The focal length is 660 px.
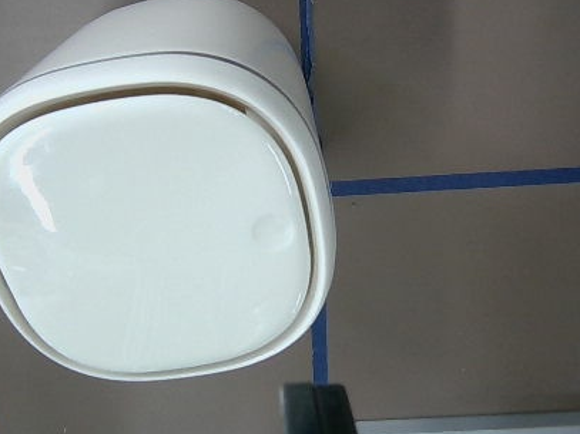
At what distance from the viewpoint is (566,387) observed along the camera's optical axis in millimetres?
463

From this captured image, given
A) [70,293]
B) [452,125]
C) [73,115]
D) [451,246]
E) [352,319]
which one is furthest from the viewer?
[352,319]

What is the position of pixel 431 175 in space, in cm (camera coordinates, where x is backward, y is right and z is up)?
(-37.6, 8.0, 2.4)

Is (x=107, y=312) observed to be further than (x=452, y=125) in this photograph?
No

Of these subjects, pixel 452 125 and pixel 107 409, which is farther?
pixel 107 409

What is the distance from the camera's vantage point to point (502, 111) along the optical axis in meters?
0.356

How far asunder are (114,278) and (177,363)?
1.82 inches

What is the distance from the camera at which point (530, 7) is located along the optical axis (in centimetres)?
32.8

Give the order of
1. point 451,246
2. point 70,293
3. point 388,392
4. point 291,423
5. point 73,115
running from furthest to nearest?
point 388,392 > point 451,246 > point 70,293 > point 73,115 > point 291,423

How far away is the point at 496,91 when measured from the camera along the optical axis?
1.149ft

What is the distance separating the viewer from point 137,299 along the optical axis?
246 mm

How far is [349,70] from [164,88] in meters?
0.159

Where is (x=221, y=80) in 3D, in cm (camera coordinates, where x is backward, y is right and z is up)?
(-20.5, -2.2, 4.3)

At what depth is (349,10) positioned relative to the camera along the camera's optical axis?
326 mm

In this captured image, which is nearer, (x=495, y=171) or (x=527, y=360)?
(x=495, y=171)

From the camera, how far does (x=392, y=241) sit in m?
0.399

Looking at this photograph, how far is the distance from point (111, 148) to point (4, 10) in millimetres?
162

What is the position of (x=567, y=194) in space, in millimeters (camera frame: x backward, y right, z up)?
(-384, 160, 13)

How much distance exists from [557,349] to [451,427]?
0.306ft

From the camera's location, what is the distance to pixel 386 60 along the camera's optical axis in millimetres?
340

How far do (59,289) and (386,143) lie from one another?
0.197 meters

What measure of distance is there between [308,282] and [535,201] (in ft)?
0.648

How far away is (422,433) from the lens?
476 mm
